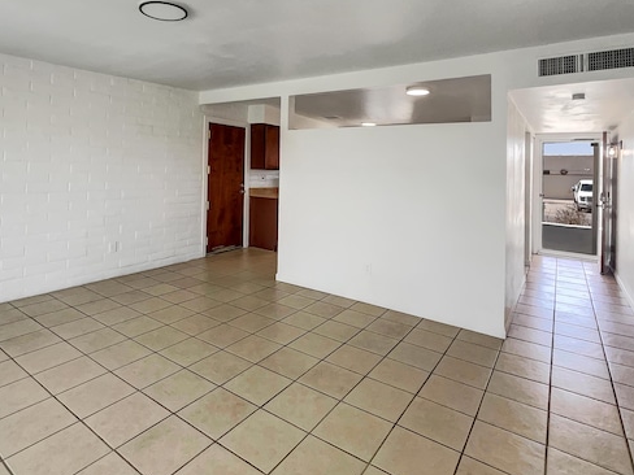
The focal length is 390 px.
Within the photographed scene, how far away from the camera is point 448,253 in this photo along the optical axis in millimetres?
3794

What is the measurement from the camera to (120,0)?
250 centimetres

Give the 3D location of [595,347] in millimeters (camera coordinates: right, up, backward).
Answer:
(2340, -930, -3508)

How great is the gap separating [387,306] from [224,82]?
340 centimetres

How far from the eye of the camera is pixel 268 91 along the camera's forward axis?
491 cm

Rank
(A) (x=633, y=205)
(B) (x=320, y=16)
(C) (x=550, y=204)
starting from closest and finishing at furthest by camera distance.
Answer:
(B) (x=320, y=16) < (A) (x=633, y=205) < (C) (x=550, y=204)

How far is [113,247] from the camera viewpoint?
4883 millimetres

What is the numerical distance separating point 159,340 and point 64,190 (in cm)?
240

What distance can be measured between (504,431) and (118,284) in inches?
166

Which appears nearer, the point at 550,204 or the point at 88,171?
the point at 88,171

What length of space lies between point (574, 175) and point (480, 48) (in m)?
9.25

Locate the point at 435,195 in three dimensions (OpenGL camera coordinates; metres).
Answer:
(1.11, 0.40, -3.83)

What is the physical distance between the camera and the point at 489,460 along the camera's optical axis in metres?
2.00

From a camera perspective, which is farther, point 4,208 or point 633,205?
point 633,205

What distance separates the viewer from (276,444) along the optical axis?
6.61 feet

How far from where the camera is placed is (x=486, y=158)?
3530mm

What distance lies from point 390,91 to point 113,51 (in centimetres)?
280

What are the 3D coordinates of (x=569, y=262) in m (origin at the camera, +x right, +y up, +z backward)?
(4.19, -0.43, -6.92)

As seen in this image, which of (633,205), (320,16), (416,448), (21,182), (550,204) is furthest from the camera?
(550,204)

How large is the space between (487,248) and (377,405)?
1868 mm

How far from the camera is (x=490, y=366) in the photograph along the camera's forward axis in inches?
119

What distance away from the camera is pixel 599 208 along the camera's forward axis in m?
6.68
